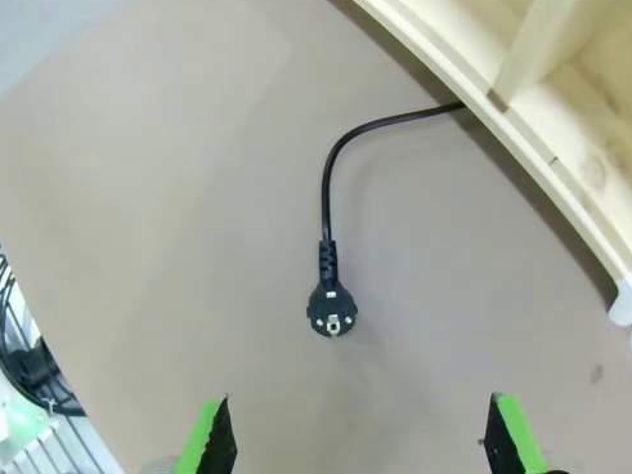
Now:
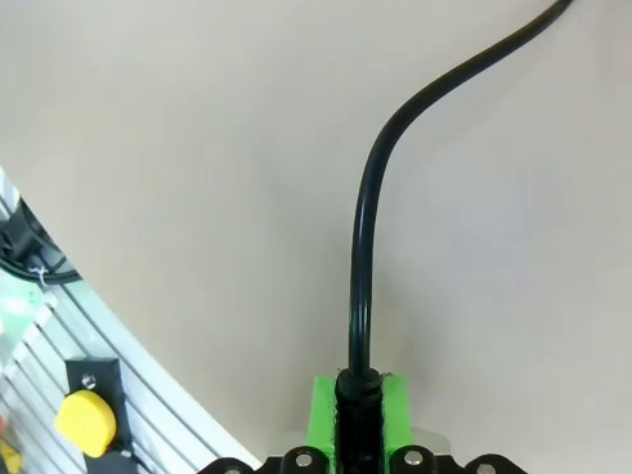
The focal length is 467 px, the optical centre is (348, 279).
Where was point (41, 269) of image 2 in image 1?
[51, 401]
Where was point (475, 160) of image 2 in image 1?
[385, 414]
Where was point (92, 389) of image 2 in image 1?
out of view
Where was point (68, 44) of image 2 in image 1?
[105, 258]
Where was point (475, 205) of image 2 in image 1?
[381, 444]
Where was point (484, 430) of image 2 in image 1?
out of view
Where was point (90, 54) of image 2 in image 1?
[123, 275]
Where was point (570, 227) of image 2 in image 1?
[447, 462]
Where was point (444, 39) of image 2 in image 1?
[377, 324]
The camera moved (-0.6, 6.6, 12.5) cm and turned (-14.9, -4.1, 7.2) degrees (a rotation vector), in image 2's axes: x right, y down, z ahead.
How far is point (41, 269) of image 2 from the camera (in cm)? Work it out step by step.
Match in image 1: (51, 401)
Lens distortion: too large to triangulate
Depth ≈ 38.5 cm
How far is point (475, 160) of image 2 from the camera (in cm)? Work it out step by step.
Match in image 1: (385, 414)
Lens distortion: too large to triangulate
Depth ≈ 22.9 cm
